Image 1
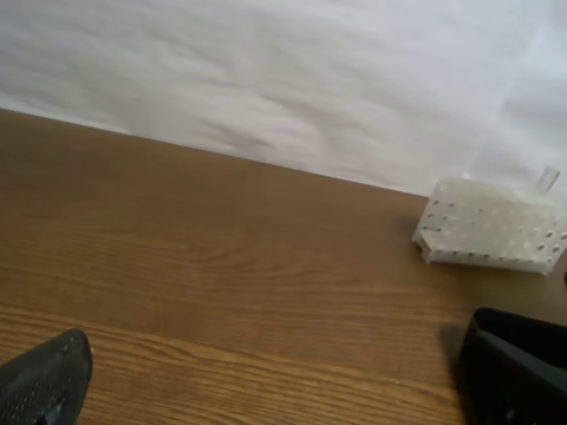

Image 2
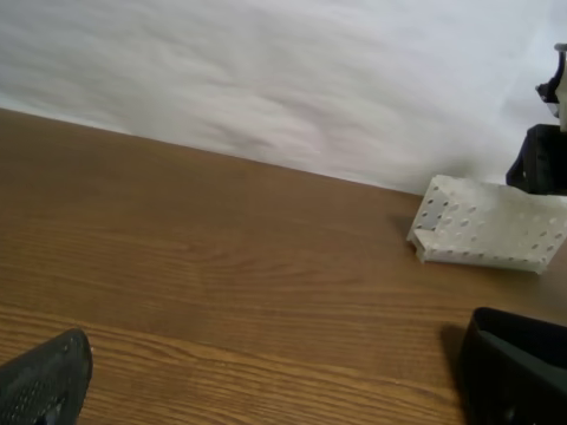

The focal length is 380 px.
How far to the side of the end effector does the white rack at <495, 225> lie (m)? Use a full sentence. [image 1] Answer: The left/right displacement of the white rack at <495, 225> relative to the tool tip is 0.240m right.
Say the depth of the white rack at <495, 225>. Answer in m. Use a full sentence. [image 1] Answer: The distance between the camera and the white rack at <495, 225> comes out to 0.450m.
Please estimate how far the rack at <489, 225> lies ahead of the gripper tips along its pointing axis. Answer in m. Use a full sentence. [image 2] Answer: The approach-axis offset between the TCP and the rack at <489, 225> is 0.342m.
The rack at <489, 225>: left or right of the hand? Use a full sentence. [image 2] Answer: With the gripper as reference, the rack at <489, 225> sits to the right.
